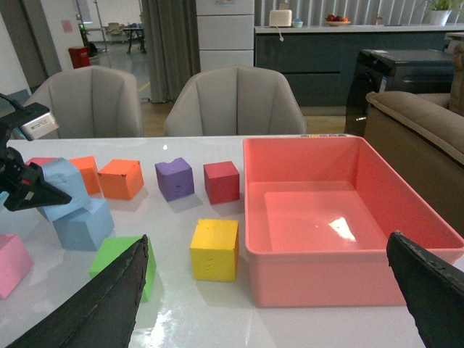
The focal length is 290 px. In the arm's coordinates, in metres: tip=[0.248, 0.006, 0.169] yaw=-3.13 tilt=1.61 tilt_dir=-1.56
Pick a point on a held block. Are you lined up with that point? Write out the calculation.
Held block: at (62, 184)
Going straight down, the gripper lands: below the picture
Offset right in the picture ≈ -0.252 m
Offset up in the picture ≈ 0.271 m
Picture right, in the arm's axes = (cos(yaw), sin(yaw)) = (cos(-3.13), sin(-3.13)) = (-1.000, -0.012)
Picture up, in the arm's axes = (-sin(yaw), cos(yaw)) = (0.012, -1.000)
Move = offset right × picture right + offset up × picture up = -0.252 × (-1.000, -0.012) + 0.271 × (0.012, -1.000) = (0.255, -0.268) m
Target = tip + move = (0.248, 0.006) + (0.255, -0.268) = (0.503, -0.262) m
Length of the move = √(0.255² + (-0.268)²) = 0.370 m
Lined up (within 0.02 m)? 0.370 ≥ 0.02, so no
